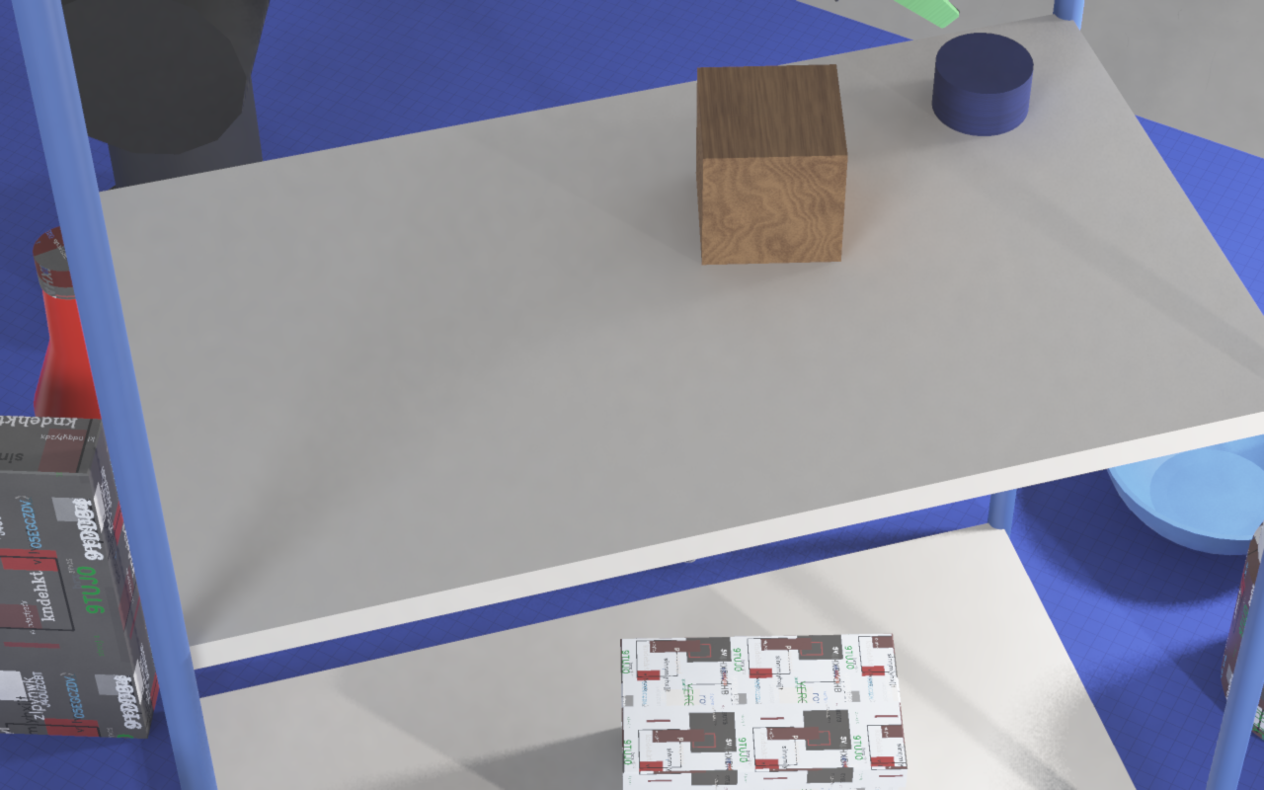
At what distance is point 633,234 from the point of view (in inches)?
40.63

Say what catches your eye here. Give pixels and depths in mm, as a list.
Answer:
- box [761,713]: 1189 mm
- cylinder [982,84]: 1059 mm

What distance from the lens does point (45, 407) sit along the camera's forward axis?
122.5 centimetres

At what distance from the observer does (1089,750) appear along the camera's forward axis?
1.254 meters

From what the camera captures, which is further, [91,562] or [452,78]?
[452,78]

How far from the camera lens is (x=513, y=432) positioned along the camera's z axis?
960 millimetres

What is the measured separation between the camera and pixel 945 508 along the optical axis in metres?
1.377

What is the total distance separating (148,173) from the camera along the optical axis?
1.397m

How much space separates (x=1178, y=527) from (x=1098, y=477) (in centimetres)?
8.5

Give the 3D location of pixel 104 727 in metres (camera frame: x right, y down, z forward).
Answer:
(-0.249, 0.157, 1.273)

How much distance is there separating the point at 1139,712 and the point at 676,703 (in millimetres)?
240

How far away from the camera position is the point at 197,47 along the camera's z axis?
1.312 meters

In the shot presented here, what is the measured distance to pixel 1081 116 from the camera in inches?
42.47

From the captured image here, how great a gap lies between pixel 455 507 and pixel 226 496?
0.263 feet

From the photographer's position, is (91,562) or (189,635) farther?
(91,562)

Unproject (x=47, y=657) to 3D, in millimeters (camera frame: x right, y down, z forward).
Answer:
(-268, 120, 1237)

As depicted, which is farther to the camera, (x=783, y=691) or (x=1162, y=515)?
(x=1162, y=515)

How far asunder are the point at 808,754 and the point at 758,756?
0.021 meters
